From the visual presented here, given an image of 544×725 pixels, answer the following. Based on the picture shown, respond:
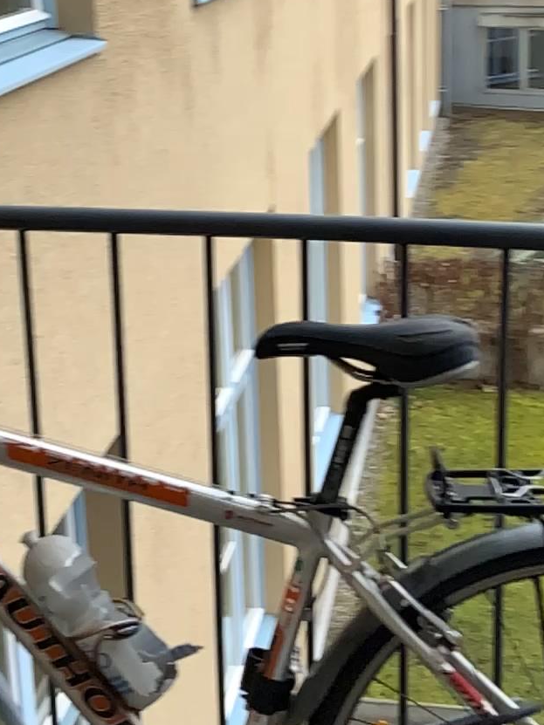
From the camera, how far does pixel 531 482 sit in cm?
178

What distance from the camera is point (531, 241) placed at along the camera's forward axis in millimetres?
1684

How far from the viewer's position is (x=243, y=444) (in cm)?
184

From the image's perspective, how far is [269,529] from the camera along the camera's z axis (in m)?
1.67

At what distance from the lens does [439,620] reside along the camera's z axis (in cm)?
186

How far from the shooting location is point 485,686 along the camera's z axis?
71.0 inches

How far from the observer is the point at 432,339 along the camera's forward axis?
1619 mm

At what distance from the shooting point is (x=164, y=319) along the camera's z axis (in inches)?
72.3
